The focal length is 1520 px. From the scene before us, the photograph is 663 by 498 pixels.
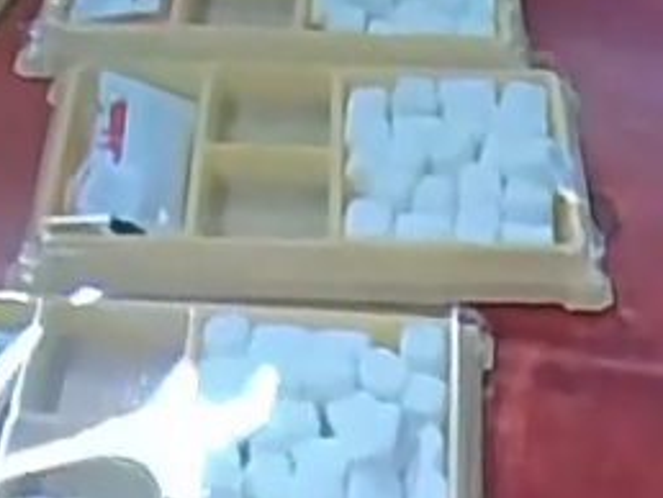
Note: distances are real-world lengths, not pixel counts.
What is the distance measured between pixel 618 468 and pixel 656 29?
167mm

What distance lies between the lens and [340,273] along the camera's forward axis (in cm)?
35.2

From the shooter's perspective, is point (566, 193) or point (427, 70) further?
point (427, 70)

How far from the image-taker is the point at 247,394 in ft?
1.049

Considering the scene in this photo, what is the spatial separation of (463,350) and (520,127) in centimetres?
7.3

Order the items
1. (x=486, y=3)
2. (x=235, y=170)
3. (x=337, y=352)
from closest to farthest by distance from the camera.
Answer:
(x=337, y=352)
(x=235, y=170)
(x=486, y=3)

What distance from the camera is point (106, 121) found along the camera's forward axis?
0.373m

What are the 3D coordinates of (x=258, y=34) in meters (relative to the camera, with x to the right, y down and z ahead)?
(-0.019, -0.057, 0.402)

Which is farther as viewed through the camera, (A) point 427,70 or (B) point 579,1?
(B) point 579,1

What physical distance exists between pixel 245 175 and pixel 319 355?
0.066 m

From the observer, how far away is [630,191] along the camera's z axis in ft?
1.255

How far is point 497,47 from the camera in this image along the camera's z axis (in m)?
0.402

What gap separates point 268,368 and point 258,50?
10.8cm

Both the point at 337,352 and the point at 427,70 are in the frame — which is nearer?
the point at 337,352

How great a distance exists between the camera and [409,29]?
0.412 m

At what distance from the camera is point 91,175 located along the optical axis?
14.37 inches

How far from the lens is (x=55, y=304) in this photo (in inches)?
13.34

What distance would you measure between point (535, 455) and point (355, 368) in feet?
0.137

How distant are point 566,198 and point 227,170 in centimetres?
8.3

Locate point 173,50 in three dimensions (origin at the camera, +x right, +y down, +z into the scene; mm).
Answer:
(-41, -52, 396)

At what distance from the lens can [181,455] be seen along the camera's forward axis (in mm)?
314

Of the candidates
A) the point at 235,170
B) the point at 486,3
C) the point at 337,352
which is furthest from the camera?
the point at 486,3

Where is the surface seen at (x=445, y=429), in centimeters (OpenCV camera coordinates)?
(2.3, 3.7, 31.1)
